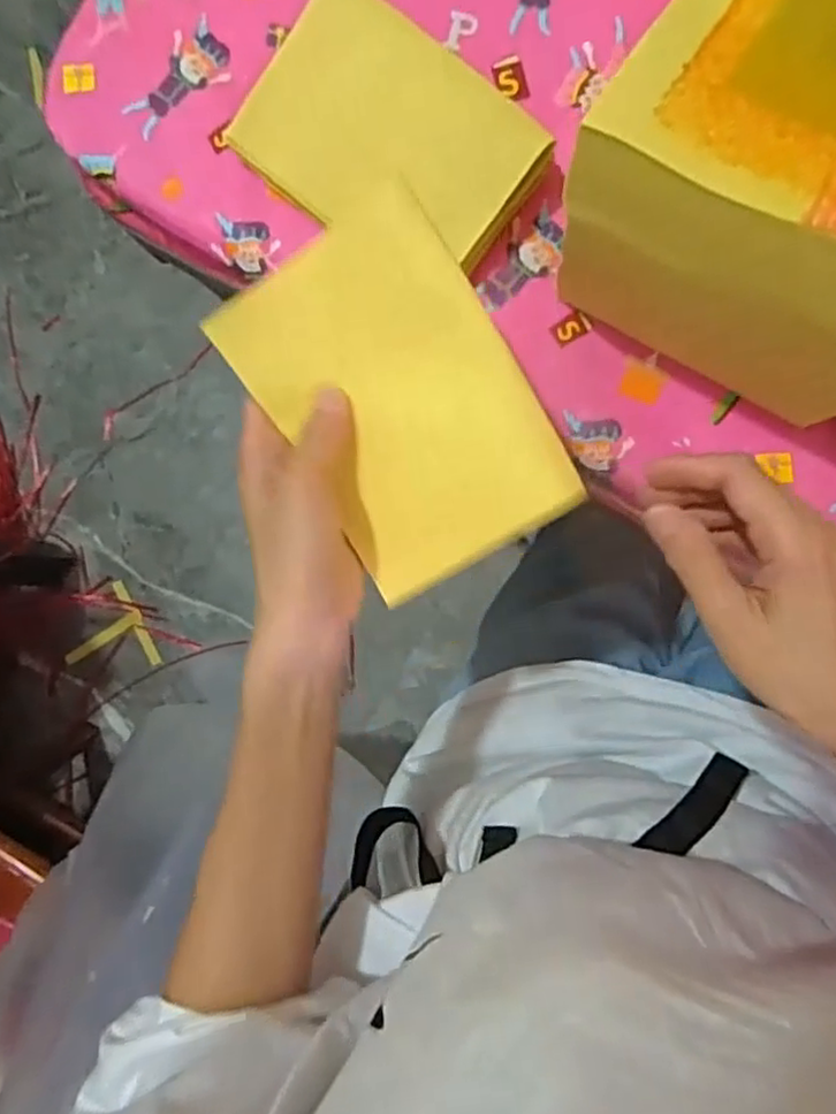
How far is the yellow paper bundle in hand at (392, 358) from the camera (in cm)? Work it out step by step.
Endpoints: (299, 251), (499, 549)
True size ~ 16.6 cm
Size in the image = sqrt((499 - 299)**2 + (549 - 251)**2) = 359 px
Focal length ~ 750 px
Depth = focal length * true size / size in the image = 750 * 16.6 / 359 = 34.7 cm
